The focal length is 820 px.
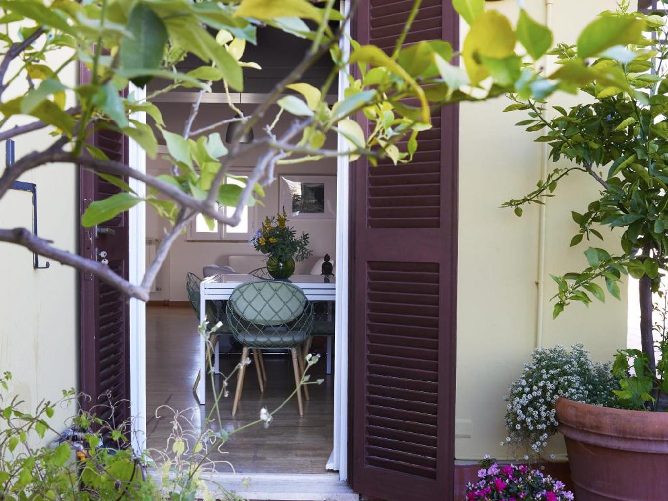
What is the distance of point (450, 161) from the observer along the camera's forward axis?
3.38 meters

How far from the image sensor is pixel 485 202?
3.80 metres

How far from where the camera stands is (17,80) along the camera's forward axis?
2.70 m

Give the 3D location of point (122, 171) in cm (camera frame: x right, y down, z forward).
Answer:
(-21, -8, 83)

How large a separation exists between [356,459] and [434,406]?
490 millimetres

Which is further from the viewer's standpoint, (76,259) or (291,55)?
(291,55)

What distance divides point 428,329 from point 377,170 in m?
0.74

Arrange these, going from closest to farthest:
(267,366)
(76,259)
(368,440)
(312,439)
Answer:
(76,259), (368,440), (312,439), (267,366)

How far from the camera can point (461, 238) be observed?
3815 millimetres

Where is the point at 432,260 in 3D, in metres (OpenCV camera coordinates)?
(0.42, 0.04, 3.44)

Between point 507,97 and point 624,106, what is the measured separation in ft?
2.65

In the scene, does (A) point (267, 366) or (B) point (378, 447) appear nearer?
(B) point (378, 447)

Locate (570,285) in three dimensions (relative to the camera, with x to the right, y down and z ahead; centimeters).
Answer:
(111, 16, 377)

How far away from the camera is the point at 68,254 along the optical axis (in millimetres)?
784

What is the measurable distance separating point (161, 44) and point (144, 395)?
139 inches

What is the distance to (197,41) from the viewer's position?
0.73m

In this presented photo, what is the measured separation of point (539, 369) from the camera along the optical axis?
3450 millimetres

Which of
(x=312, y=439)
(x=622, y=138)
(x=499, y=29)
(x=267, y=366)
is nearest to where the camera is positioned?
(x=499, y=29)

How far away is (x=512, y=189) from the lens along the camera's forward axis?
377 centimetres

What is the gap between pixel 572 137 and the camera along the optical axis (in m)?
3.18

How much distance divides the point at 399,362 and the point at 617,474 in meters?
1.03

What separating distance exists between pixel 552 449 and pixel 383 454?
0.84 m
